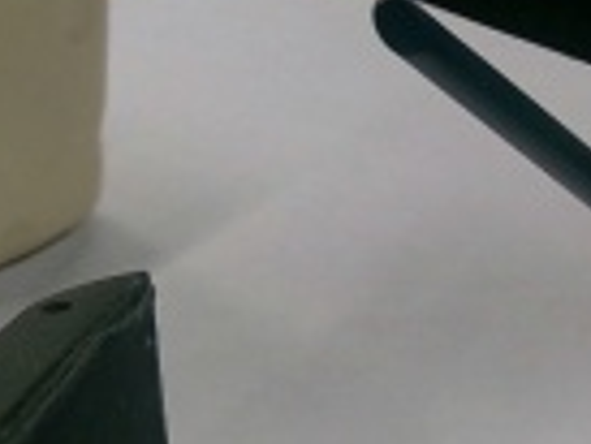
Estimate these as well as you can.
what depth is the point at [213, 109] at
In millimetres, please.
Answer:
Close to 411 mm.
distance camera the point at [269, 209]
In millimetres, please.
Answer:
The depth is 352 mm.
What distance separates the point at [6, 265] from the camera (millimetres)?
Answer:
It's roughly 299 mm from the lens.
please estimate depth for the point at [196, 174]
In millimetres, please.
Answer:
It's roughly 365 mm from the lens.
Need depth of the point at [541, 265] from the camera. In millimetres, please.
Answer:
Approximately 343 mm.
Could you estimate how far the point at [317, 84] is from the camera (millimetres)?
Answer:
Roughly 448 mm from the viewpoint.
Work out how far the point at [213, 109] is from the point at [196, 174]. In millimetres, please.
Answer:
Close to 55 mm.
